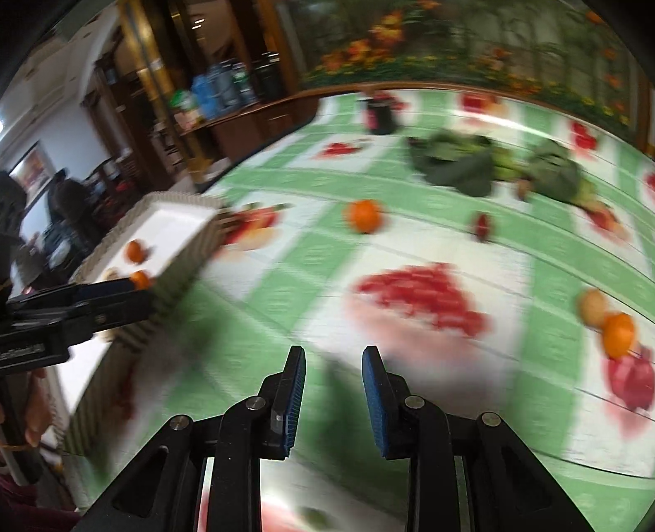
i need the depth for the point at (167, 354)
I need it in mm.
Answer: 176 millimetres
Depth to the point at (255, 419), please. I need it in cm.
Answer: 6.5 centimetres
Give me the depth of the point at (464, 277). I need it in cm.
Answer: 16.3 centimetres
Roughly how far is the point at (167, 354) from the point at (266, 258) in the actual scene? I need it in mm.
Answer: 125 millimetres
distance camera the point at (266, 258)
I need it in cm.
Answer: 22.6 centimetres
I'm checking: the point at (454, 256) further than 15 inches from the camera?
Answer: no
